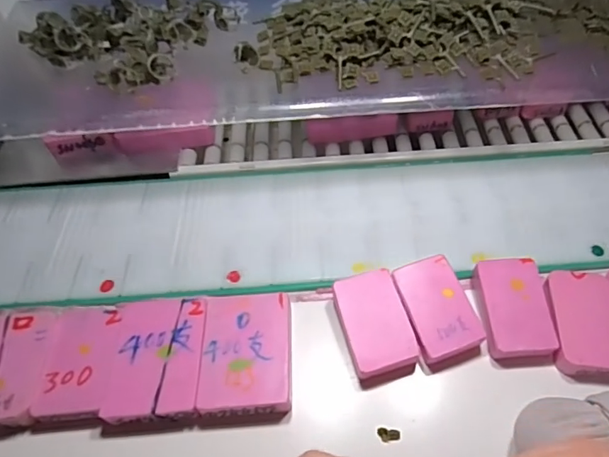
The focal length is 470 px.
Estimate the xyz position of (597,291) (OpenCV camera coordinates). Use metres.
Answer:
(0.213, 0.046, 0.326)

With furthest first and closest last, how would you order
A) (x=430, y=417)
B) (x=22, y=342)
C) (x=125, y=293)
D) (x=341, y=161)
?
(x=341, y=161) → (x=125, y=293) → (x=22, y=342) → (x=430, y=417)

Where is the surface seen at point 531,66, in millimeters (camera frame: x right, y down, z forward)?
(178, -127, 349)

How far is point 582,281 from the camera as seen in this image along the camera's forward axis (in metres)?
0.331

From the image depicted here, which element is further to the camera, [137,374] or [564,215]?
[564,215]

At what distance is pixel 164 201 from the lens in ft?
1.373

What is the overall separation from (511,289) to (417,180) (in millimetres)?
128

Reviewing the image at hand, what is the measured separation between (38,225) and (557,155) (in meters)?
0.462

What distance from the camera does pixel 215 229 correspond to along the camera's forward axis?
0.397m

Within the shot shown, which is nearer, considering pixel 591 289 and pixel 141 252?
pixel 591 289

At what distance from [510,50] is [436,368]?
0.248 meters

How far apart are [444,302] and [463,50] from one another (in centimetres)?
19.7

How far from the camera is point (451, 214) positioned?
1.261 ft

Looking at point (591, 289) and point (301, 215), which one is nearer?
point (591, 289)

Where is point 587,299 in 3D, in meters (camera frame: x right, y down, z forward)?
(0.203, 0.050, 0.323)

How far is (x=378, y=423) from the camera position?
307 mm

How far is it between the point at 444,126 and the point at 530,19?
11.8 centimetres

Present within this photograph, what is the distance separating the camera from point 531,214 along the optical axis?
1.237ft

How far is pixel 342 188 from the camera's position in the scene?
413 millimetres

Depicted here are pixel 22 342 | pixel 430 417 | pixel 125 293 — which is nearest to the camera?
pixel 430 417

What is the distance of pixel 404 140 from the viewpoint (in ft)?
1.503

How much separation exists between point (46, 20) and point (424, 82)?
296 mm

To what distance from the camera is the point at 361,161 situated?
43.9 cm
